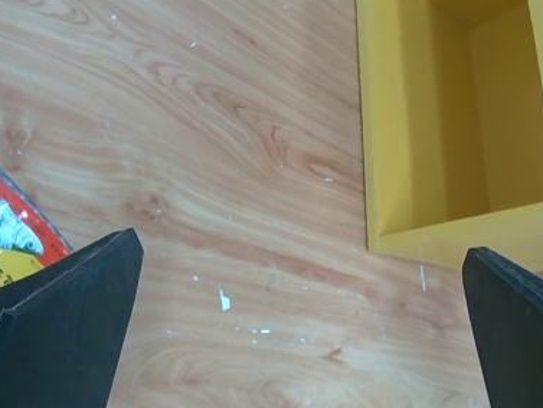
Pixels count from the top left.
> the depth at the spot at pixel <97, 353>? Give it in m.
0.122 metres.
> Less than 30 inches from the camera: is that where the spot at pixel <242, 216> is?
Yes.
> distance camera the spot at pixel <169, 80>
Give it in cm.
40.2 centimetres.
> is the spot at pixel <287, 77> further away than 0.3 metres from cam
Yes.
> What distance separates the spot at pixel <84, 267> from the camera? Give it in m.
0.115 metres.
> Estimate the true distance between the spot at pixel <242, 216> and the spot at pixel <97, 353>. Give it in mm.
300 millimetres.
